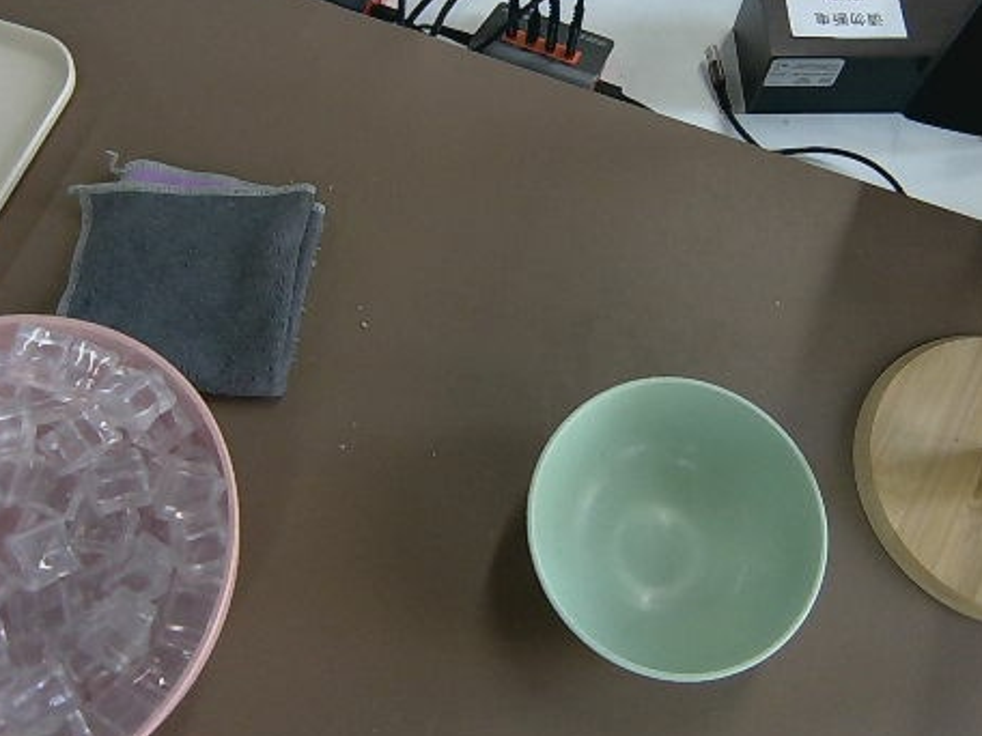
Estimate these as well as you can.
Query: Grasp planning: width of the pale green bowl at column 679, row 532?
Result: 13.3 cm
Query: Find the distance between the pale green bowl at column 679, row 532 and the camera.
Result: 48.5 cm
